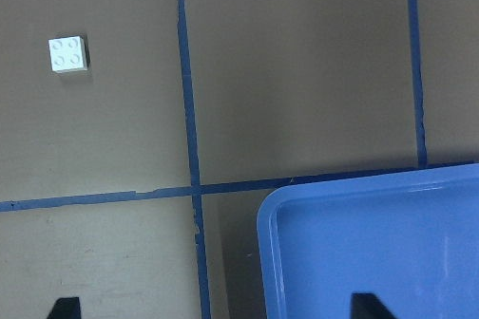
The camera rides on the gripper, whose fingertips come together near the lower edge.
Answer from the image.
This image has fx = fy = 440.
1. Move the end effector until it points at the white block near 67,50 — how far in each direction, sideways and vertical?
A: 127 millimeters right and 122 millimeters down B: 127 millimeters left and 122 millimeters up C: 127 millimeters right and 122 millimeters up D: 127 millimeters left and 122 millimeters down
B
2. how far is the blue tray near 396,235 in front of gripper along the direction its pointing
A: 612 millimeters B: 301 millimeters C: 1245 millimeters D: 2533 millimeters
B
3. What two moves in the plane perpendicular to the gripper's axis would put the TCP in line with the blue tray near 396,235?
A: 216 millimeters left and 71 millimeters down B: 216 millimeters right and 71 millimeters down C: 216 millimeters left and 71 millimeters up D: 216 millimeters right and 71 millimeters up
B
